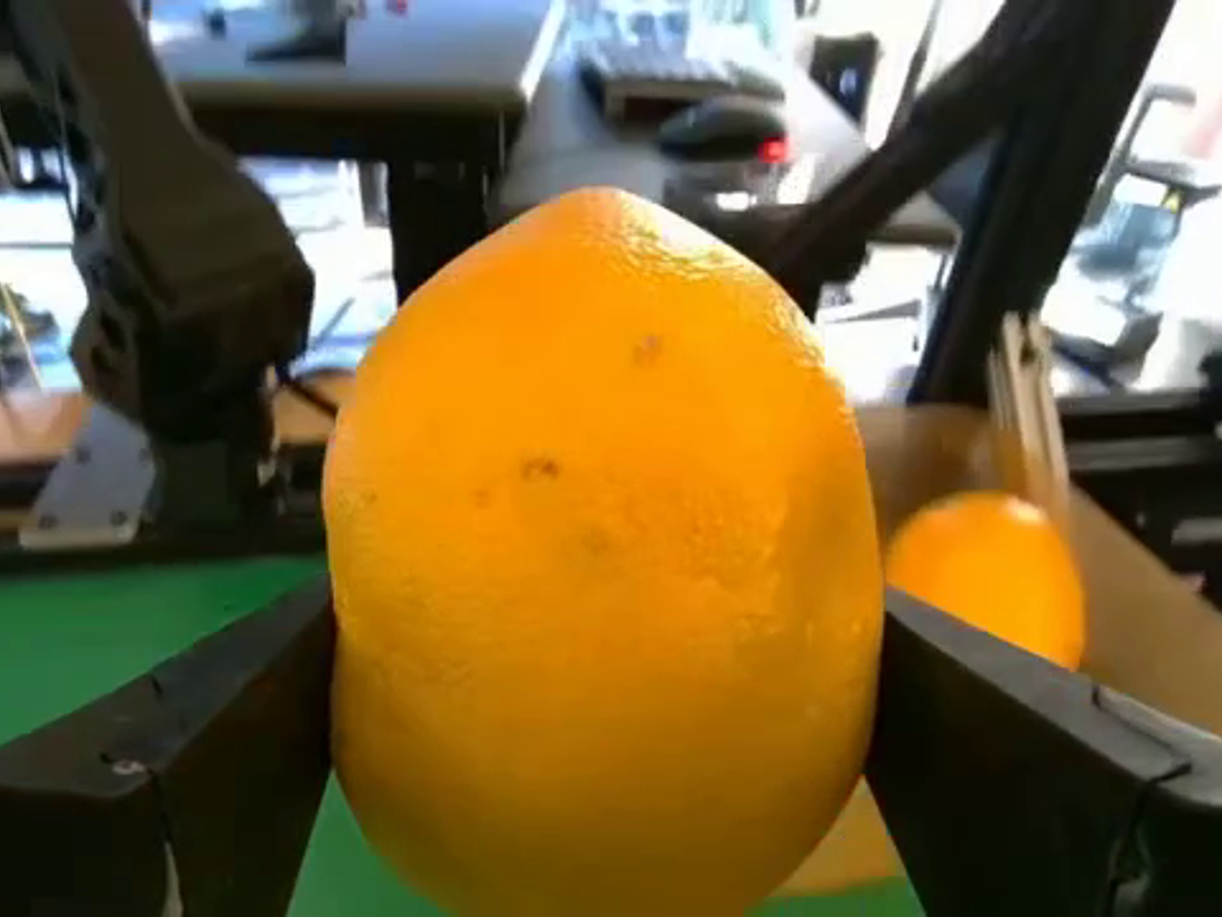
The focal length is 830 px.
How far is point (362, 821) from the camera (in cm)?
9.2
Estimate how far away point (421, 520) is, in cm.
8.1
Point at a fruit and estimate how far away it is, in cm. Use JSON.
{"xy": [607, 556], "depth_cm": 8.0}
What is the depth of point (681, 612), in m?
0.079
